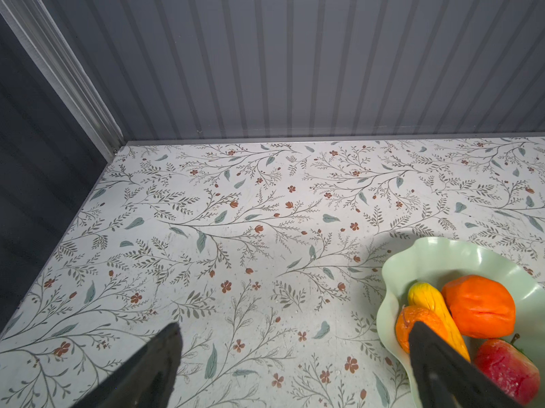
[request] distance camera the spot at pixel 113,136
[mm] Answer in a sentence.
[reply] The spot at pixel 113,136 lies at roughly 594 millimetres from the camera.
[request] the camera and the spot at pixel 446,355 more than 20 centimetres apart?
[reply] No.
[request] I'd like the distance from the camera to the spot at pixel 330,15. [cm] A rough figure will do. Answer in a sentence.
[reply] From the lens, the spot at pixel 330,15 is about 41 centimetres away.
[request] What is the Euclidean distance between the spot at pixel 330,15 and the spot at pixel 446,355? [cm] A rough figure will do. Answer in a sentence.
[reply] The estimated distance from the spot at pixel 446,355 to the spot at pixel 330,15 is 51 centimetres.
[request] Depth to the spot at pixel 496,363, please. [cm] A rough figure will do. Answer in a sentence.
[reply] In camera coordinates, the spot at pixel 496,363 has a depth of 23 centimetres.
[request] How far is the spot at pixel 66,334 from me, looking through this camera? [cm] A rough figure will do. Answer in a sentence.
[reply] The estimated depth of the spot at pixel 66,334 from the camera is 33 centimetres.
